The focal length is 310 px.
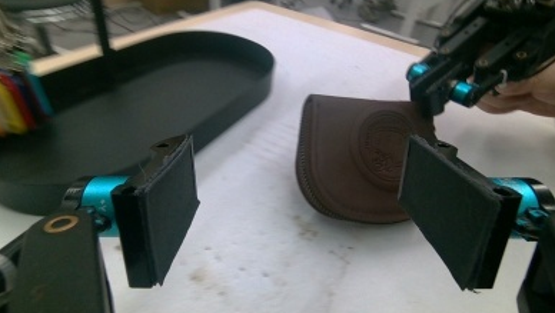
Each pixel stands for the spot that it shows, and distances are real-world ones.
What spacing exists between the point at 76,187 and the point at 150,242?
0.088 ft

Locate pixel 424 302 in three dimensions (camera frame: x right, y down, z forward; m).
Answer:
(0.086, 0.085, 0.184)

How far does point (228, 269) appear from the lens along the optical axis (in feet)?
0.603

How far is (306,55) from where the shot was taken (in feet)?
1.467

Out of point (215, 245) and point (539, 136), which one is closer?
point (215, 245)

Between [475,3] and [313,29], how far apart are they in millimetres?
321

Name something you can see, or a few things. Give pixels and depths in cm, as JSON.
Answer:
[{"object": "pouch", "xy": [354, 160], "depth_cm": 20.6}]

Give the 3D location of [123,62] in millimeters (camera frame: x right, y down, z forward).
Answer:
(-167, -102, 330)

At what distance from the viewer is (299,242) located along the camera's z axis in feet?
0.670

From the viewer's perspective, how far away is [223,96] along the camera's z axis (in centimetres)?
33.1

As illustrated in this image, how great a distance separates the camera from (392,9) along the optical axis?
9.854 feet

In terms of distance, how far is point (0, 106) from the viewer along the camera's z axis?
0.215 meters

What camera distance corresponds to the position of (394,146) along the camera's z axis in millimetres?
215

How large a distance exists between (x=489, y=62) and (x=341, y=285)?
0.179 meters

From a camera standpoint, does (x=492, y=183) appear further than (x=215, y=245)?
No

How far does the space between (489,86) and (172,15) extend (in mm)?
2554

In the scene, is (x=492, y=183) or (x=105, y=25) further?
(x=105, y=25)

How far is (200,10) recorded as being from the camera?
247.2 centimetres
